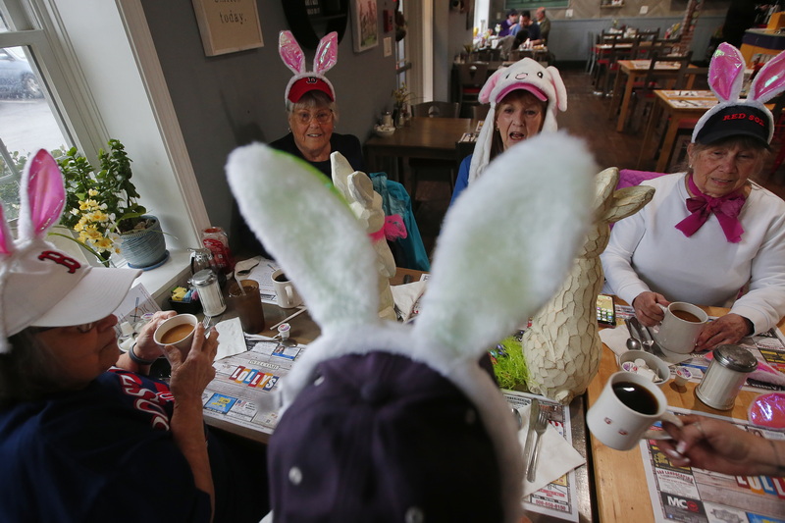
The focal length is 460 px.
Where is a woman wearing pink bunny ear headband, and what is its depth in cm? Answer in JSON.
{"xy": [313, 107], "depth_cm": 139.4}
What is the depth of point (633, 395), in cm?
63.6
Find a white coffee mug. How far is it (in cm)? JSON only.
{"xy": [628, 411], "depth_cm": 58.1}
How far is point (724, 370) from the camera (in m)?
0.73
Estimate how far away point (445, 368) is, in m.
0.40
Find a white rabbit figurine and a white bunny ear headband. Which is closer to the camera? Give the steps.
White rabbit figurine: at (369, 222), depth ≈ 82.3 cm
White bunny ear headband: at (442, 339), depth ≈ 40.3 cm
Compare the depths: 40.3 < 82.3
Closer to the camera: white bunny ear headband
